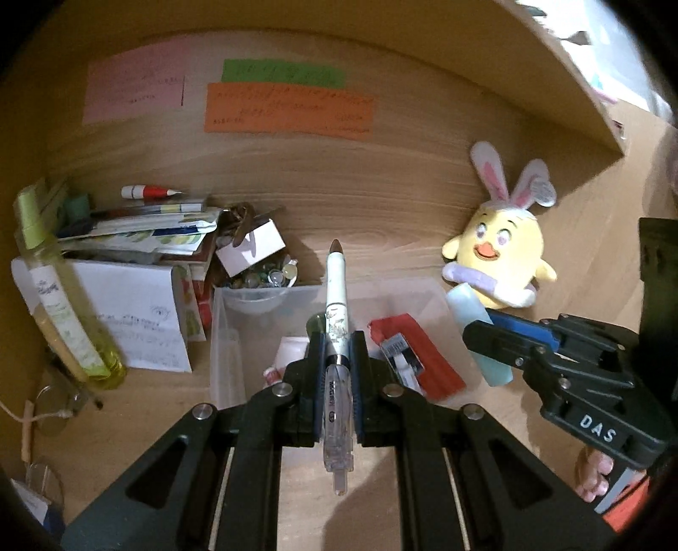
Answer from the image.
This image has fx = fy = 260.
From where the picture was taken, the white pen near [336, 293] is about 5 in away.
From where the picture was taken, the tube near [470, 310] is about 6 in away.
From where the picture was taken, the red box near [435, 362] is about 10 in away.
